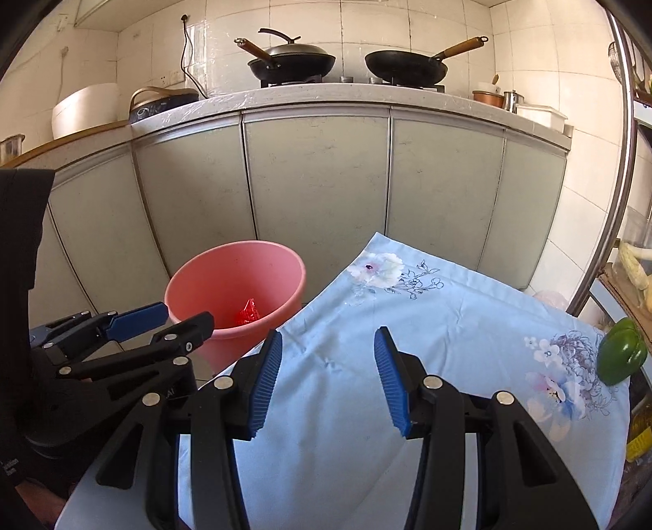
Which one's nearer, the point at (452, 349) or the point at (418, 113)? the point at (452, 349)
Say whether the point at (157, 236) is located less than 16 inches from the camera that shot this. no
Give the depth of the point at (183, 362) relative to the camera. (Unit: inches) approx. 3.6 inches
